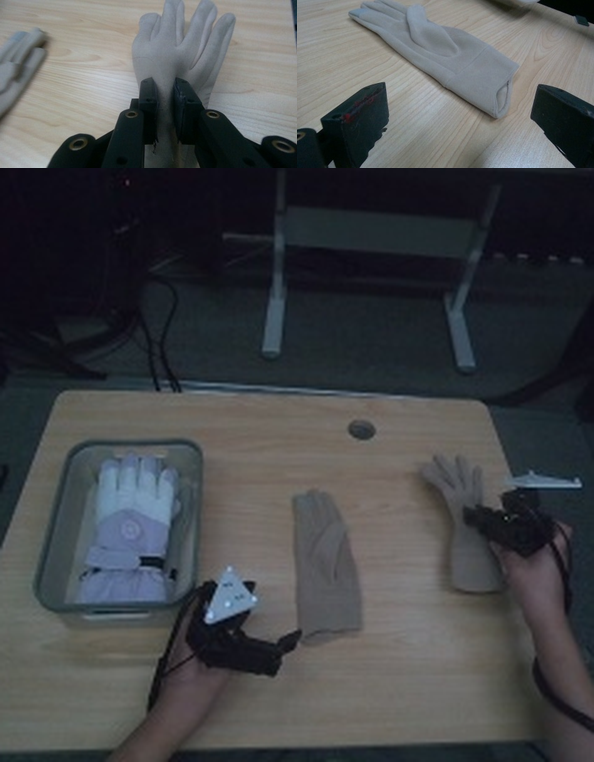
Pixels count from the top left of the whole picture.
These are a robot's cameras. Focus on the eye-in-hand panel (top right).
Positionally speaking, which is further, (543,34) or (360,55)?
(543,34)

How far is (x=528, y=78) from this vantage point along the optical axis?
0.186 metres

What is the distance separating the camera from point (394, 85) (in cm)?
15.3

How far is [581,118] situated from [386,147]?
0.117 m

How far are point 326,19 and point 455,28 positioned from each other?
18.2cm

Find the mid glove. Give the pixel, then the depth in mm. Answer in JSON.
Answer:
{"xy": [444, 52], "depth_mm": 196}

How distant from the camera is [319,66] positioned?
157mm

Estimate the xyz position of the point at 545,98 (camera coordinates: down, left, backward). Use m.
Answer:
(0.008, -0.052, -0.080)

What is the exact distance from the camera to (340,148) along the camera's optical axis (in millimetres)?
55

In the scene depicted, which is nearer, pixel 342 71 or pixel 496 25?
pixel 342 71

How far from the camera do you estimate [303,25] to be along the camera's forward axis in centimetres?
19.7

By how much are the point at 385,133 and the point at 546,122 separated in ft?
0.361

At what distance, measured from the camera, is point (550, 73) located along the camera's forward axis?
198 millimetres

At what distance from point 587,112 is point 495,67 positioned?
134mm

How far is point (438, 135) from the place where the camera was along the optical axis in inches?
4.93

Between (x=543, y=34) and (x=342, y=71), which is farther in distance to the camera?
(x=543, y=34)

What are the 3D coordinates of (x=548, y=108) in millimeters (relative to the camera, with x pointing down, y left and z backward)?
(13, -53, -78)

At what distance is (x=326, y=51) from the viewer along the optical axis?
17.3 cm
